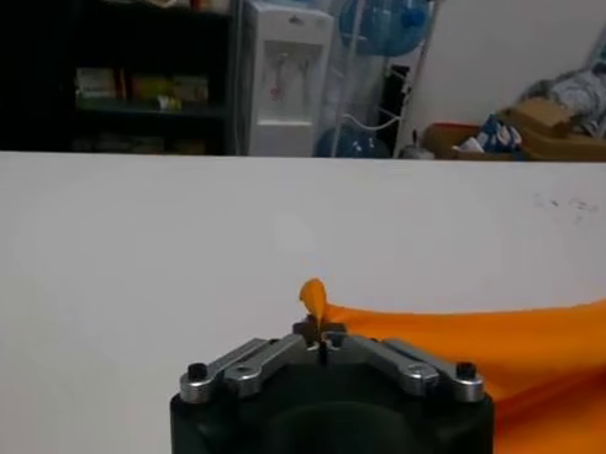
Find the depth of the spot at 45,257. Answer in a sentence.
It's roughly 38.7cm from the lens.
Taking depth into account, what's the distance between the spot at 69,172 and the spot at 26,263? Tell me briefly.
~18.3cm
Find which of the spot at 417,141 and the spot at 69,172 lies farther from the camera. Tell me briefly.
Farther: the spot at 417,141
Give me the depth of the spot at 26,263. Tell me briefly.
37.8cm.
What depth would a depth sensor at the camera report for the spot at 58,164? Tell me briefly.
Somewhere near 53.2cm.
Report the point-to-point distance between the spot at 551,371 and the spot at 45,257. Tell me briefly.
Best guess: 43.8cm.
